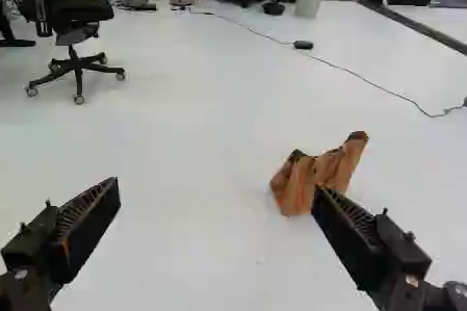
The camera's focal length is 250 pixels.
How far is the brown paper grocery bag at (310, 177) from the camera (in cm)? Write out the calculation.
Real size ≈ 41.6 cm
Endpoints: (273, 194), (361, 155)
Size in the image = sqrt((361 - 273)^2 + (194 - 155)^2) = 96 px
Distance = focal length * real size / size in the image = 250 * 41.6 / 96 = 108.3 cm
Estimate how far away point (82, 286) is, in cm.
88.4
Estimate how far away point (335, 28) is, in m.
3.13
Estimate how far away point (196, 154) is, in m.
1.41
